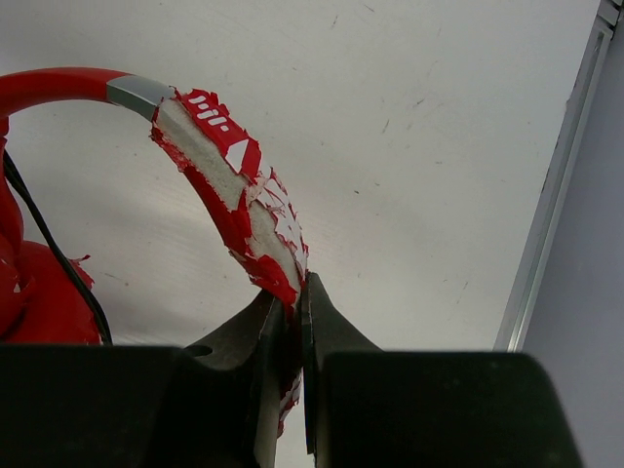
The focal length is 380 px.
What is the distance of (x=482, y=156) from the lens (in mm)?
382

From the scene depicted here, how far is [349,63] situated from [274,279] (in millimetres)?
294

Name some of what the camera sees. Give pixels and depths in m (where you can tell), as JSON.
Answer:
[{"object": "metal rail", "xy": [556, 194], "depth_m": 0.422}, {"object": "thin black cord", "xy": [58, 257]}, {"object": "ear cup", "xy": [39, 302], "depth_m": 0.154}, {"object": "headband", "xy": [229, 170], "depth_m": 0.104}]

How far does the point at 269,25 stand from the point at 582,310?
1.331 ft

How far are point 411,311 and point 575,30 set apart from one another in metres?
0.372

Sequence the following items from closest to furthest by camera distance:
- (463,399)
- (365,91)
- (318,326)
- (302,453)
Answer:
(463,399), (318,326), (302,453), (365,91)

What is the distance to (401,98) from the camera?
1.177 feet

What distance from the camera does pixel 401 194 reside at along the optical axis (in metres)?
0.354

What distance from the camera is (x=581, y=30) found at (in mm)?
428

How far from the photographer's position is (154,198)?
29.5cm

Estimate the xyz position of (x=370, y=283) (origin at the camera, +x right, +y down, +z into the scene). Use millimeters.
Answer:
(52, 39, 342)

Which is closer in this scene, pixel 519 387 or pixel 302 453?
pixel 519 387

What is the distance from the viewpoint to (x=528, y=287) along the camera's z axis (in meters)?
0.409

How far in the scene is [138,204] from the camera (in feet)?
0.956

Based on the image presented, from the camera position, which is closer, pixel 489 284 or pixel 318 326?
pixel 318 326

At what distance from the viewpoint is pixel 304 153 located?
330 mm

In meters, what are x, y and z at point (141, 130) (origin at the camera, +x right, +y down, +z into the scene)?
(-0.132, -0.085, 0.294)

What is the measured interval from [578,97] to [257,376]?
0.530 meters
